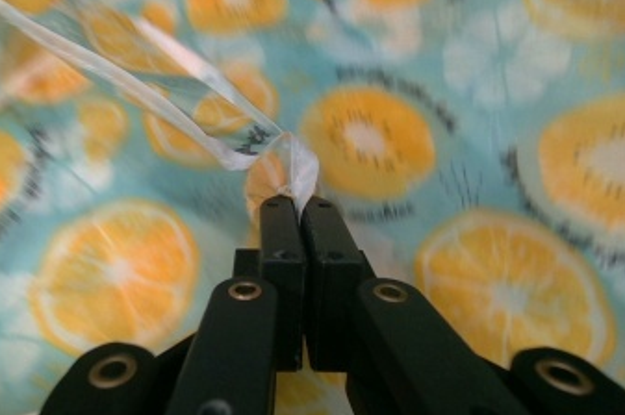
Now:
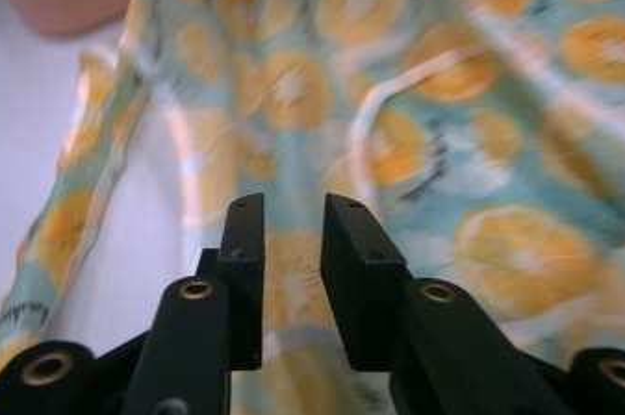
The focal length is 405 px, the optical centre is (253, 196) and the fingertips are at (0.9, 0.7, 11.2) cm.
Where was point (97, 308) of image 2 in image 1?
out of view
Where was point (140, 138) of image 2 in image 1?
out of view
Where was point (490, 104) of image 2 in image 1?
[98, 93]
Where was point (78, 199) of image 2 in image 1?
out of view
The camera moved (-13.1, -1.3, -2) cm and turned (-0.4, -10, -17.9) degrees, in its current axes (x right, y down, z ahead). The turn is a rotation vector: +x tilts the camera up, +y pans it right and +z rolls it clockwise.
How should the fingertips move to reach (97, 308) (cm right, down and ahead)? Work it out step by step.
Match in image 1: out of view, so can't triangulate
Depth by eye ≈ 15.9 cm
Right of the camera = (x - centre x) * depth / focal length = (97 - 253) * 15.9 / 405 = -6.1 cm
Down from the camera = (y - centre y) * depth / focal length = (308 - 196) * 15.9 / 405 = 4.4 cm
From the fingertips = (right, down, depth) - fingertips = (-6.1, 4.4, 15.9) - (0.9, 0.7, 11.2) = (-7.0, 3.7, 4.7) cm
Between the fingers? no
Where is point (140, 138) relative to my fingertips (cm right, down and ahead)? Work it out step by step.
Match in image 1: out of view, so can't triangulate
Depth by eye ≈ 19.8 cm
Right of the camera = (x - centre x) * depth / focal length = (140 - 253) * 19.8 / 405 = -5.5 cm
Down from the camera = (y - centre y) * depth / focal length = (138 - 196) * 19.8 / 405 = -2.8 cm
From the fingertips = (right, down, depth) - fingertips = (-5.5, -2.8, 19.8) - (0.9, 0.7, 11.2) = (-6.4, -3.5, 8.6) cm
Between the fingers? no
